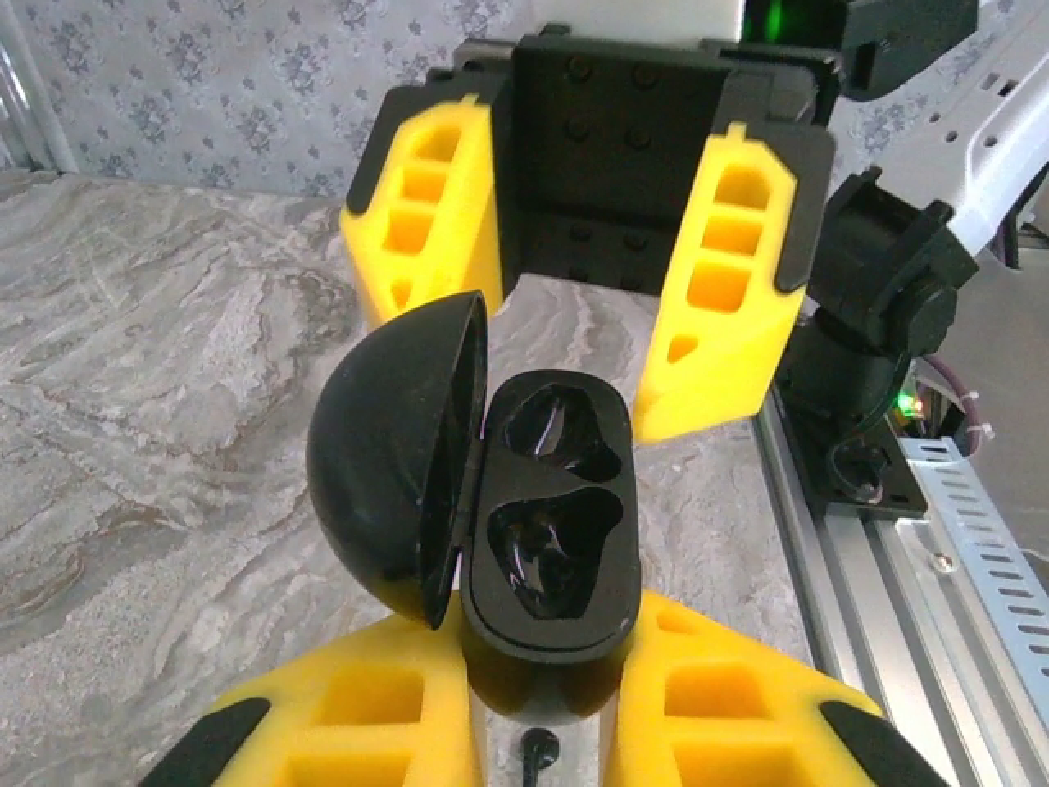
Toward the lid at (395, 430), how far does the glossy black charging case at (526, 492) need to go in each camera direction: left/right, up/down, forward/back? Left by 1.4 centimeters; up by 0.8 centimeters; back by 1.2 centimeters.
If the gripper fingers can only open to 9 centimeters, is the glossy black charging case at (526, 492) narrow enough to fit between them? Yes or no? Yes.
